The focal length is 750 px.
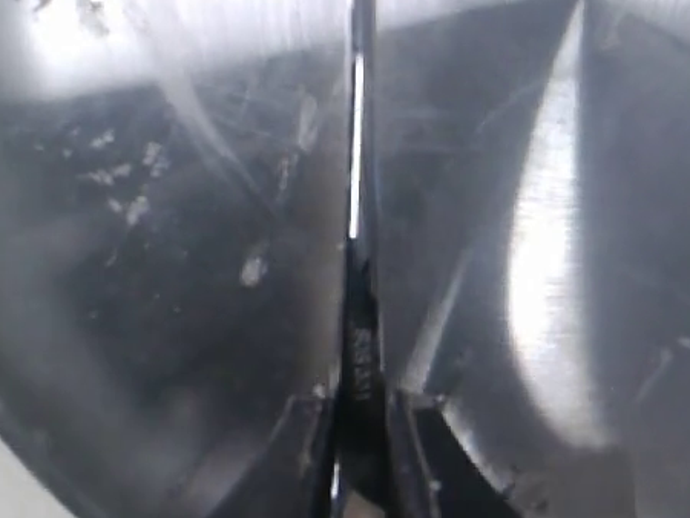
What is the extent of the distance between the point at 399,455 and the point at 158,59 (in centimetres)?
8.7

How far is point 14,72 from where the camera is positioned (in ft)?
0.460

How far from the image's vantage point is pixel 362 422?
116 millimetres

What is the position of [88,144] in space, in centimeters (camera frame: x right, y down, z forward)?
(-4.8, -2.2, 14.4)

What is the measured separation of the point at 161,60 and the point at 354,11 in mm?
37

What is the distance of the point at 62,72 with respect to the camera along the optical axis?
142 mm

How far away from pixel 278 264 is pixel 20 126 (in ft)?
0.175

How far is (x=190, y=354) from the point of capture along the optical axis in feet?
0.476

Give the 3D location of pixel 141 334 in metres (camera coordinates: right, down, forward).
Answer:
(-0.038, 0.014, 0.145)

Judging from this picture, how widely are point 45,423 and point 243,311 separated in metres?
0.040

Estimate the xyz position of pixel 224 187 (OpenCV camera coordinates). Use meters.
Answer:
(-0.023, -0.014, 0.145)

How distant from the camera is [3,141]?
0.462ft

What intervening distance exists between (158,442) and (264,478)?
0.196ft

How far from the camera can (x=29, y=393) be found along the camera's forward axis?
0.140m

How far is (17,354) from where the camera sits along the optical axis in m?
0.140

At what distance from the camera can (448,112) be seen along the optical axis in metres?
0.142

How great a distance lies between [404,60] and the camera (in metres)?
0.141
